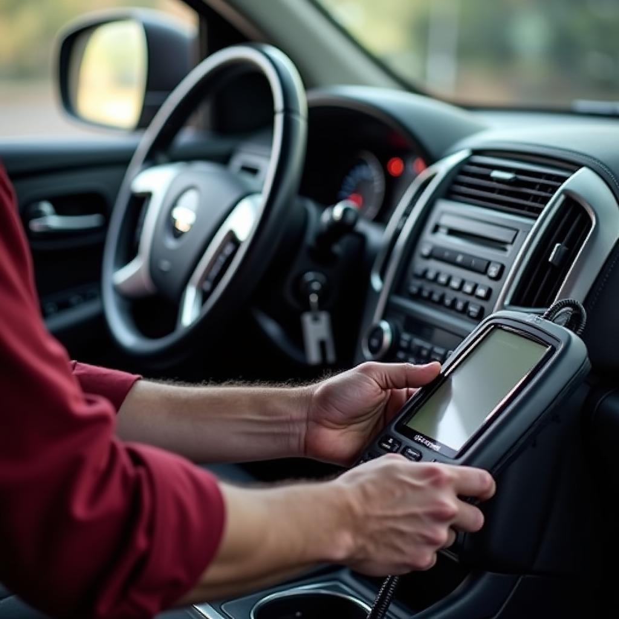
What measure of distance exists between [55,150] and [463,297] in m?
1.28

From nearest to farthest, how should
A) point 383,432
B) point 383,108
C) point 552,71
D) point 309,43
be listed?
point 383,432
point 383,108
point 309,43
point 552,71

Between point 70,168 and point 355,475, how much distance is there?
1720 millimetres

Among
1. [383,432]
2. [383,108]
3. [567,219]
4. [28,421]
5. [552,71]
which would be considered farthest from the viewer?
[552,71]

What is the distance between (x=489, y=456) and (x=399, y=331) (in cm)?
68

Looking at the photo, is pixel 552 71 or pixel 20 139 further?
pixel 552 71

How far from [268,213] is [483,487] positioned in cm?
82

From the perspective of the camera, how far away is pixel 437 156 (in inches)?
75.5

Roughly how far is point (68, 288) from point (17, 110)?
5118mm

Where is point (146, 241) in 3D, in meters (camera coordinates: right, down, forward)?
(-0.31, -0.13, 2.11)

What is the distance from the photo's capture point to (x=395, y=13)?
7.85 meters

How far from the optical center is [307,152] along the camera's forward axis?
230 centimetres

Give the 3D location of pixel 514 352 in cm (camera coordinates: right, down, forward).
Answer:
(22, 5, 119)

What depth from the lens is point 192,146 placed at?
2.57 metres

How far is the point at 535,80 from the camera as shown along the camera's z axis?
9.23 m

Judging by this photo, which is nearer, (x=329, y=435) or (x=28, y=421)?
(x=28, y=421)

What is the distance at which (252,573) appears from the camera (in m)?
0.94

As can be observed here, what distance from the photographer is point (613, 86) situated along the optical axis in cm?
262

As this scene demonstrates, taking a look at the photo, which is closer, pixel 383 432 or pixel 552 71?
pixel 383 432

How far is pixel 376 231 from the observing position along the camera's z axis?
2.05 meters

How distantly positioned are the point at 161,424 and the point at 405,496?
0.39 meters

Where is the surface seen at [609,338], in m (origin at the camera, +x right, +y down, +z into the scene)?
(0.39, 0.04, 1.41)

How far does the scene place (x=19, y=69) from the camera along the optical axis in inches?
335
